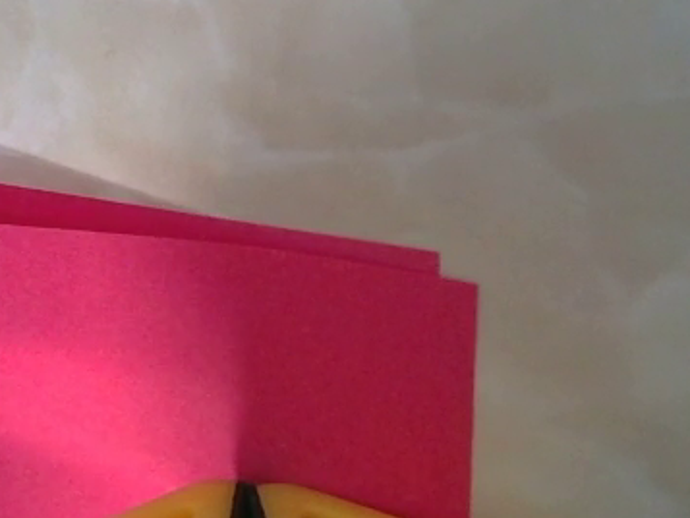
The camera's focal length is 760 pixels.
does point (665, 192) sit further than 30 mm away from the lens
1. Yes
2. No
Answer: 1
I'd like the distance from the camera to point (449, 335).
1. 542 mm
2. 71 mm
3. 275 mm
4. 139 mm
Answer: 2
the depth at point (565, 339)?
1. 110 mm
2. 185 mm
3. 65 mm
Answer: 3
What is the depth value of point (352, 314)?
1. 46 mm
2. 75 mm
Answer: 2
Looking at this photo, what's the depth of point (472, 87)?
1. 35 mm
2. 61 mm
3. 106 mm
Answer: 2
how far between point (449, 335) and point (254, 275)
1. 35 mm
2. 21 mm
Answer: 2
